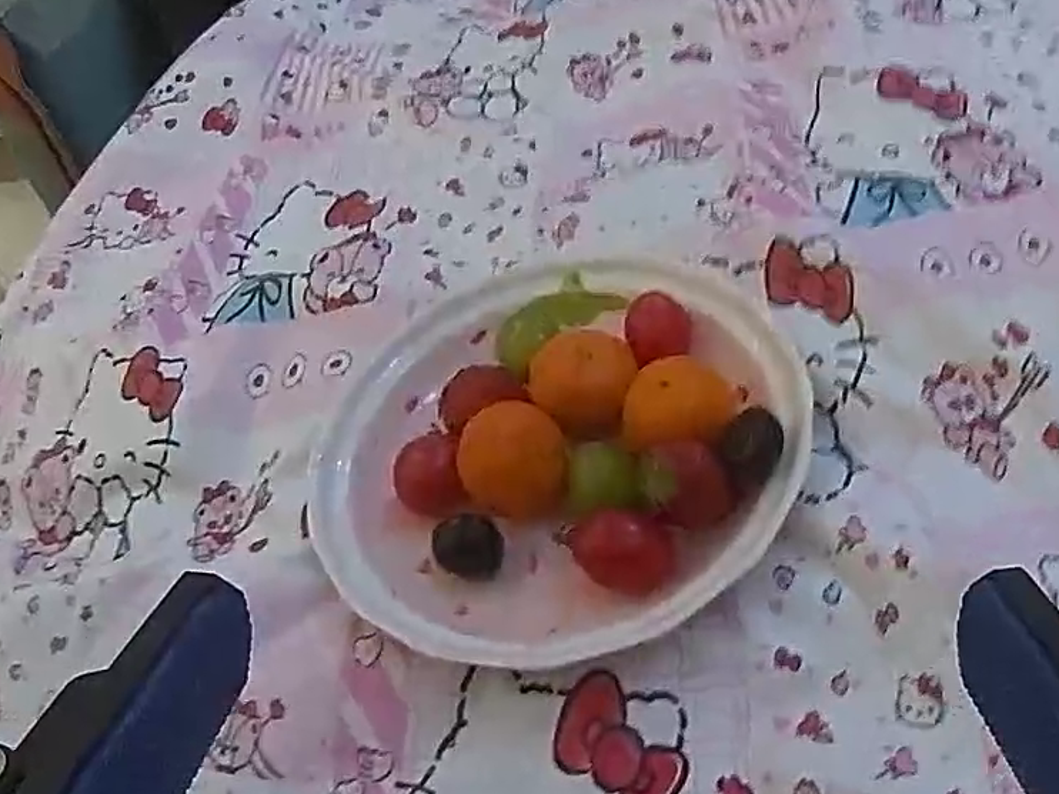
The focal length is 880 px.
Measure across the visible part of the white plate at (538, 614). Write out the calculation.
Physical size ~ 19.6 cm
Edge pixels: (327, 571), (798, 355)
Apparent size = sqrt((798 - 327)**2 + (571 - 355)**2) = 518 px
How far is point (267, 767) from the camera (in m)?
0.27
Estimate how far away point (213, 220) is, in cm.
49.2
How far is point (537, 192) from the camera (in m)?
0.47
